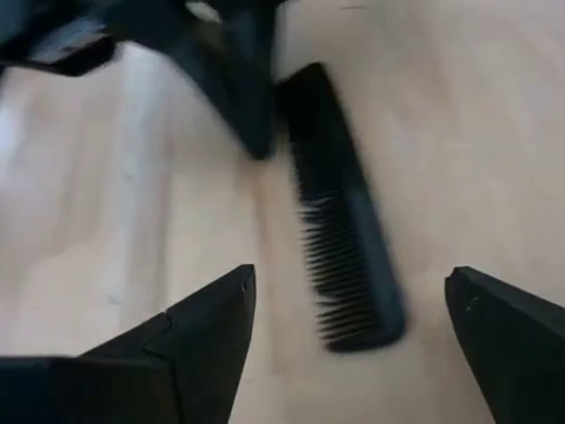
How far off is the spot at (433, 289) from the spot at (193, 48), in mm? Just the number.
124
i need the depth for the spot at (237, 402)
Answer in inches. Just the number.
5.0
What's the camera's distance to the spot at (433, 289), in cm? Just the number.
11.4
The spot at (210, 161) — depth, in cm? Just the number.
18.5
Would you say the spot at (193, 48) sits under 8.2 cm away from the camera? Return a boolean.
False
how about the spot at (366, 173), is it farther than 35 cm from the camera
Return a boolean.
False
